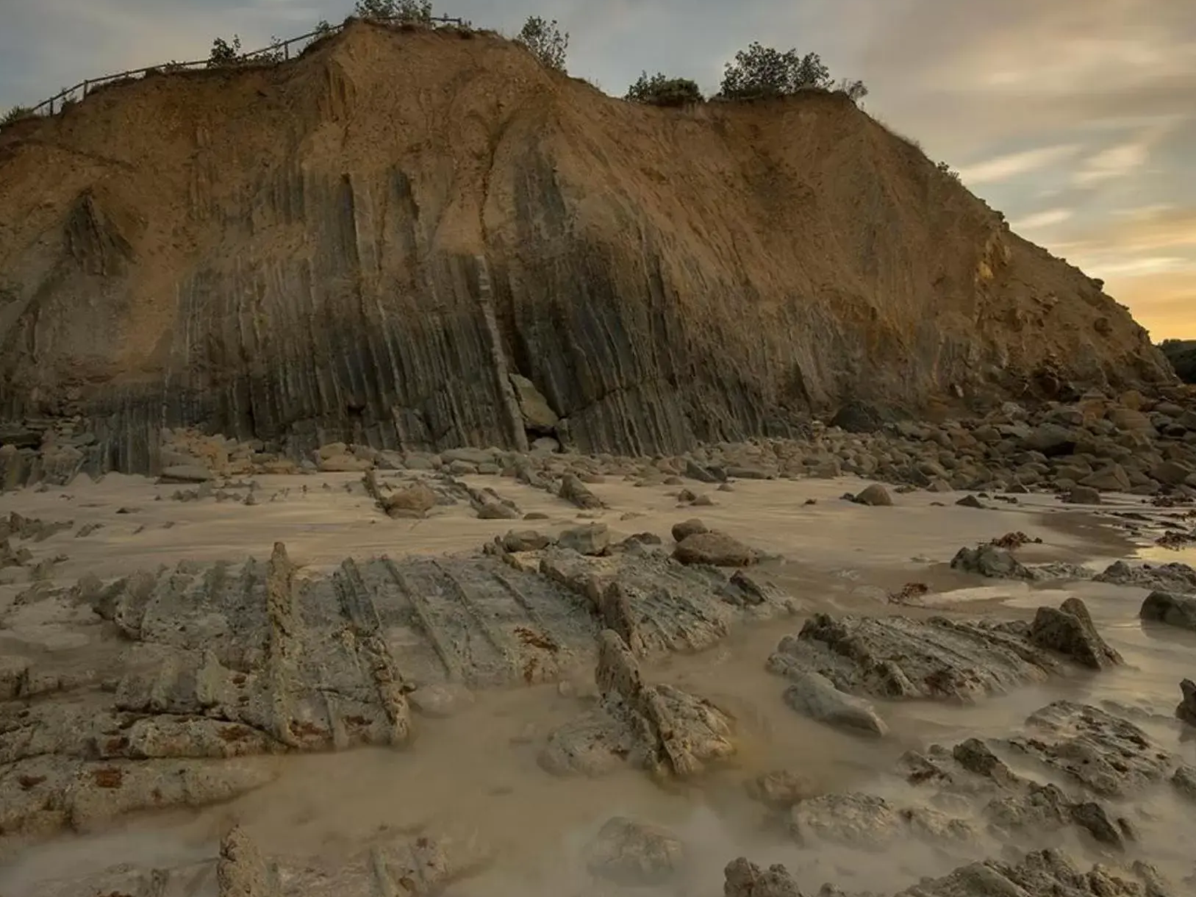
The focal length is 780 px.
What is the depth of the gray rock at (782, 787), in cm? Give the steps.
Opposite edges: (747, 788), (817, 789)
Actual size ≈ 29.9 cm
Size in the image = sqrt((817 - 747)^2 + (789 - 788)^2) = 70 px
Depth = focal length * actual size / size in the image = 780 * 29.9 / 70 = 333.2 cm
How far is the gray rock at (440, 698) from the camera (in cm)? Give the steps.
Opposite edges: (407, 699), (474, 699)
Actual size ≈ 36.2 cm
Size in the image = 474 - 407 = 67 px
Depth = focal length * actual size / size in the image = 780 * 36.2 / 67 = 421.4 cm
